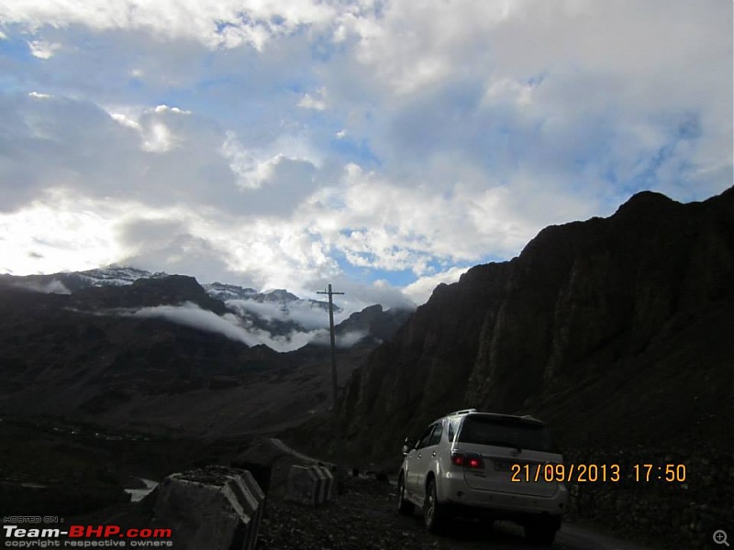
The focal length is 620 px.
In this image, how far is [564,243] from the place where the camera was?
2047 inches

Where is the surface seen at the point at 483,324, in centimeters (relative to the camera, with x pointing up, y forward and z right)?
(-457, 5650, 1069)

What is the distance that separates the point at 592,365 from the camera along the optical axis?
39.2 meters

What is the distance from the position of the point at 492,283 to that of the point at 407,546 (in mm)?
55587

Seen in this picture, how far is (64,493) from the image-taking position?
119 ft

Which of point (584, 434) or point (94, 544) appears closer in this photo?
point (94, 544)

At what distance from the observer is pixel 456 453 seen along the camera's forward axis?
1012 centimetres

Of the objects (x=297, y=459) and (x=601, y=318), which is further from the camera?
(x=297, y=459)

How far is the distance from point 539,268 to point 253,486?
4696 cm

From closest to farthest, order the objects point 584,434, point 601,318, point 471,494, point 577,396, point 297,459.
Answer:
point 471,494
point 584,434
point 577,396
point 601,318
point 297,459

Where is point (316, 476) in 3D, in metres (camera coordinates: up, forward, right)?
(-4.85, 14.88, -1.23)

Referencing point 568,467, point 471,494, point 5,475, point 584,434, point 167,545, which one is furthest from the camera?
point 5,475

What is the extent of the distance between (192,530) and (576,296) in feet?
138

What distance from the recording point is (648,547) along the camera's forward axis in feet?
40.4

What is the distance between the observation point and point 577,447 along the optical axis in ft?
76.5

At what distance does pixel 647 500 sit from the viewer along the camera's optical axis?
580 inches

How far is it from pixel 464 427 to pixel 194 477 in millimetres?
5163

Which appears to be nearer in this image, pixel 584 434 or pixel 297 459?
pixel 584 434

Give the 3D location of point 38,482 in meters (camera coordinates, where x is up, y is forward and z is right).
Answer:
(-16.10, 47.91, -25.49)

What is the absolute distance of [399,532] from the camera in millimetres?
10930

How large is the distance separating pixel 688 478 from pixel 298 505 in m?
8.98

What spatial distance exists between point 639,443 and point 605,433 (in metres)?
4.12

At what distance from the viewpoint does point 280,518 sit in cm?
1098
